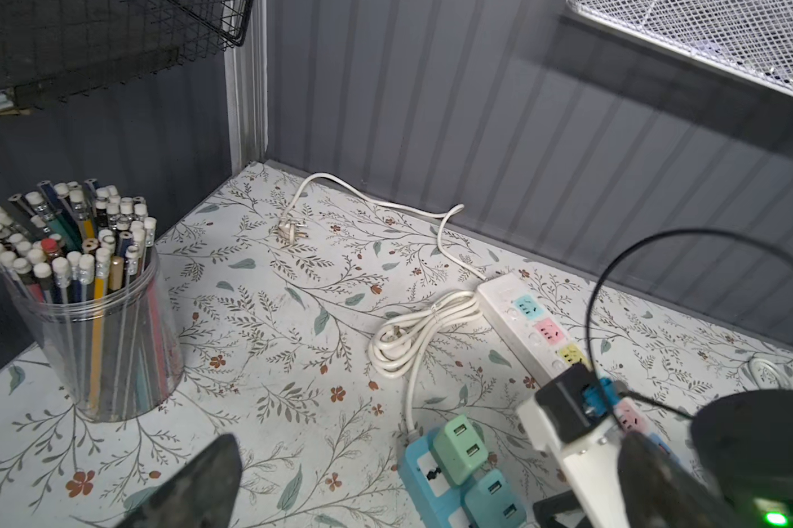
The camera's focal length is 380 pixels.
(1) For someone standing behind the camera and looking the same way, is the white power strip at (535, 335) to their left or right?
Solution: right
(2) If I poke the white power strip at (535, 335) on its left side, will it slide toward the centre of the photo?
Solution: no
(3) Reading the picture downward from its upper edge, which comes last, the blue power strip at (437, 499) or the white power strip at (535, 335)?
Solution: the blue power strip
